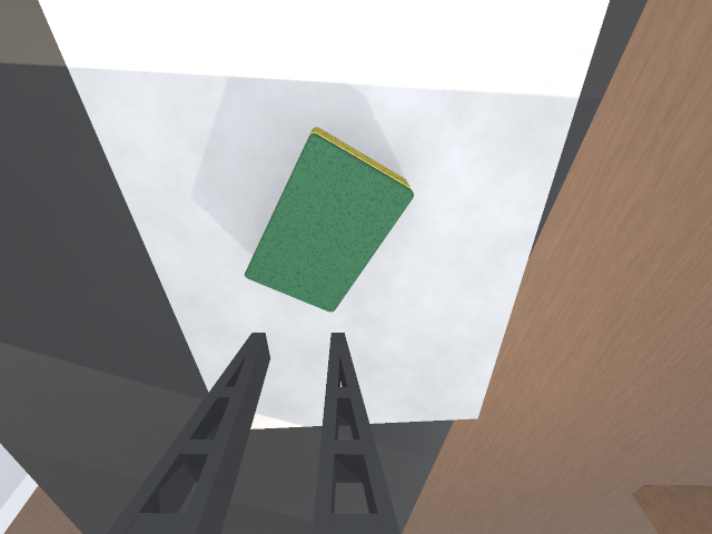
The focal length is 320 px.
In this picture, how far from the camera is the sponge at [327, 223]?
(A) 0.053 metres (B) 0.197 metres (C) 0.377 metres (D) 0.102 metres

(B)

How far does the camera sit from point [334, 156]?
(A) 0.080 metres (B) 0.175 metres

(B)

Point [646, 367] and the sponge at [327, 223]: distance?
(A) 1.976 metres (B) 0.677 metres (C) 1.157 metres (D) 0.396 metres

(A)

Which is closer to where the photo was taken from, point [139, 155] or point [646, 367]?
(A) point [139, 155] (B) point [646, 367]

(A)

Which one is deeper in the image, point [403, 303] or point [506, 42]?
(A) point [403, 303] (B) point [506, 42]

(A)

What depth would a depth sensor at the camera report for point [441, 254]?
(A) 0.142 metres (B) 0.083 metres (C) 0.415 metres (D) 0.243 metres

(D)

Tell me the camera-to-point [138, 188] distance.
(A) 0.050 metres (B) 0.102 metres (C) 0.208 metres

(C)

